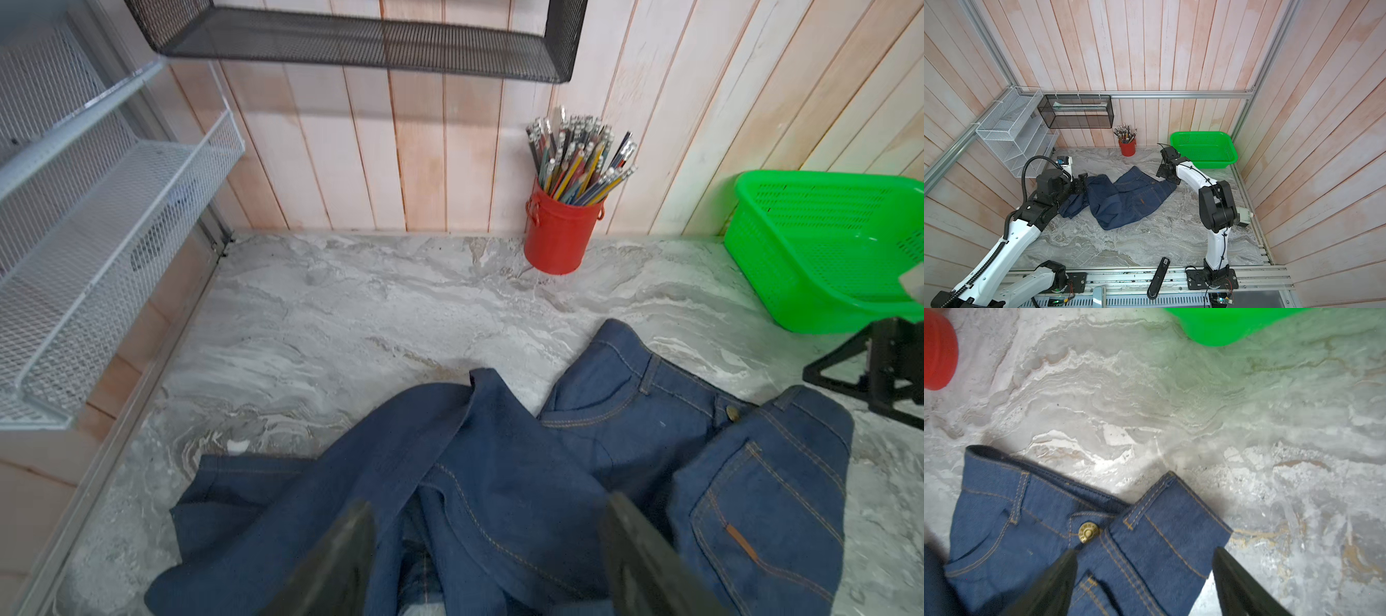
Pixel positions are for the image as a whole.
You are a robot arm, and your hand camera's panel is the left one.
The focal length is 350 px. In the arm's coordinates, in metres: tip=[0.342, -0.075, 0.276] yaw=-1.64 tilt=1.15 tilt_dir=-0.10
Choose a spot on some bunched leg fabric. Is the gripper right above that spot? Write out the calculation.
Bunched leg fabric: pixel (538, 480)
Going straight down, the gripper lands at: (465, 585)
Offset right in the image ≈ 0.064 m
Offset up in the image ≈ 0.073 m
Image right, in the arm's axes = (cos(yaw), sin(yaw)) = (cos(-1.64), sin(-1.64)) = (-0.069, -0.998)
Image up, in the arm's axes = (-sin(yaw), cos(yaw)) = (0.998, -0.069)
Move = offset right × image right + offset up × image up = 0.064 × (-0.069, -0.998) + 0.073 × (0.998, -0.069) = (0.068, -0.069) m
Goal = tip + move = (0.342, -0.075) + (0.068, -0.069) = (0.410, -0.144) m
Distance to move = √(0.068² + (-0.069)²) = 0.097 m
Lined up (within 0.02 m)? 0.097 ≥ 0.02, so no
